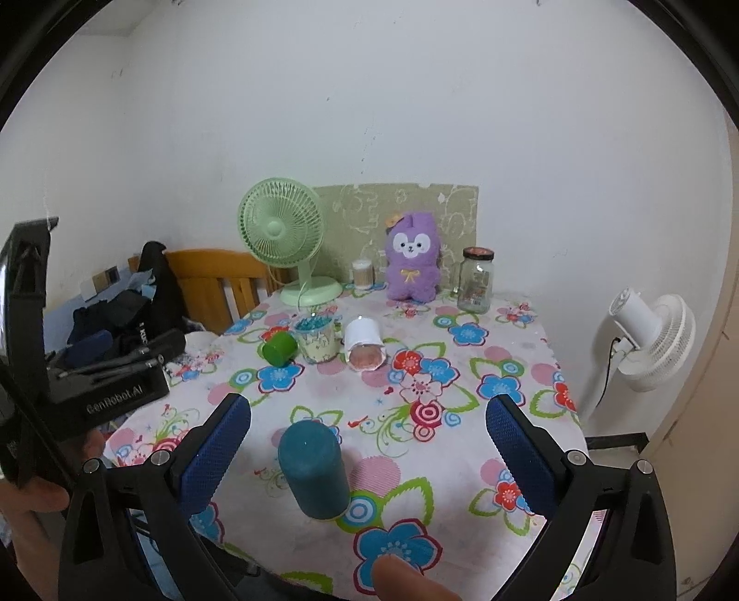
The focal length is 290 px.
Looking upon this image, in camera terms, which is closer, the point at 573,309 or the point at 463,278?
the point at 463,278

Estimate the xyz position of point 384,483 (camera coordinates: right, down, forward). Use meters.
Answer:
(0.019, 0.194, 0.287)

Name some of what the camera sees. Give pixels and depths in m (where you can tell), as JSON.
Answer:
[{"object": "green cup", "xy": [278, 349], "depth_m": 0.480}, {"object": "white cup", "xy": [364, 339], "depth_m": 0.458}, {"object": "clear cup", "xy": [317, 340]}]

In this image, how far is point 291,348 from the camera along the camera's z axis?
0.505 metres

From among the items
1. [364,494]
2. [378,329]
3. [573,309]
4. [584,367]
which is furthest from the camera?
[584,367]

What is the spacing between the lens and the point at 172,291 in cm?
95.3

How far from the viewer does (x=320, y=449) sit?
21.5 centimetres

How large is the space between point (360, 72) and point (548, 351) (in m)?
0.820

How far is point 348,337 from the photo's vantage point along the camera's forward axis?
0.482 meters

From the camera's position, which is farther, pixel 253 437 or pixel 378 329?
pixel 378 329

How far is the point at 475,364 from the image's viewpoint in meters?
0.473

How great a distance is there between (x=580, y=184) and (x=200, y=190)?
4.010ft

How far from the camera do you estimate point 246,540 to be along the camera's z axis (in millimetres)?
214

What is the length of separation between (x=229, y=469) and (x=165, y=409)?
0.659 ft

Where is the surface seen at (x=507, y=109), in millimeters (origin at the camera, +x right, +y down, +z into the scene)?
(355, -521, 514)

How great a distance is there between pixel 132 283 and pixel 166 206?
37.7 cm

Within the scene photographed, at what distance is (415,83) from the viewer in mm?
544

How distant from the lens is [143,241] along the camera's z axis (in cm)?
102.3
